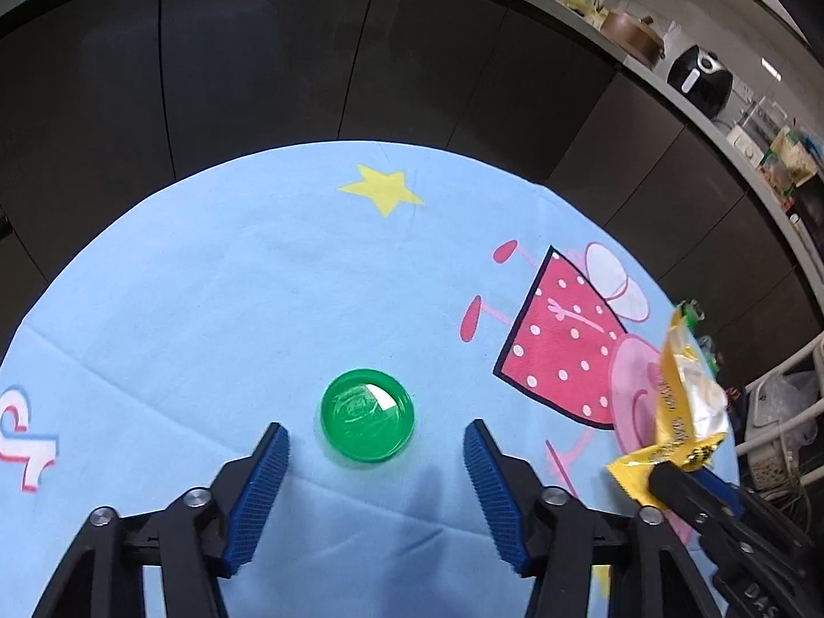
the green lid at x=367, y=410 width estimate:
0.04 m
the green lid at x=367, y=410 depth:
0.14 m
